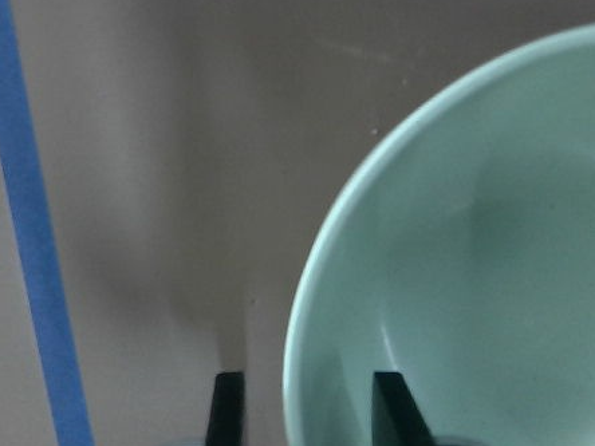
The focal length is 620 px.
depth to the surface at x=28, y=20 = 15.2 centimetres
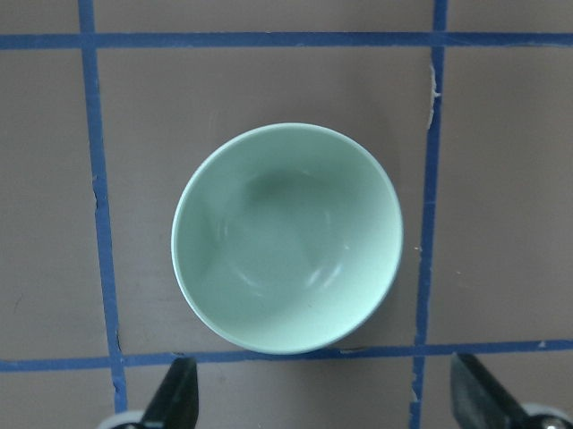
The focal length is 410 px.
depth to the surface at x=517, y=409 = 11.1 centimetres
